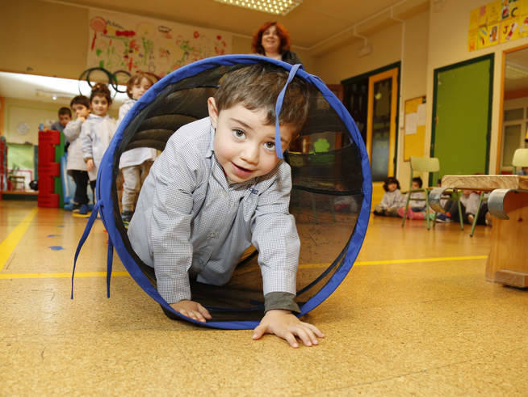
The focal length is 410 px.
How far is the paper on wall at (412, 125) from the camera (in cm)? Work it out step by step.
Edge pixels: (411, 113), (411, 134)
Real size ≈ 31.3 cm
Size in pixels = 134 − 113 = 21 px
Distance = focal length × real size / size in pixels = 410 × 31.3 / 21 = 611.1 cm
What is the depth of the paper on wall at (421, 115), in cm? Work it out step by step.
Edge pixels: (421, 103), (421, 125)
Real size ≈ 30.6 cm
Size in pixels = 125 − 103 = 22 px
Distance = focal length × real size / size in pixels = 410 × 30.6 / 22 = 570.3 cm
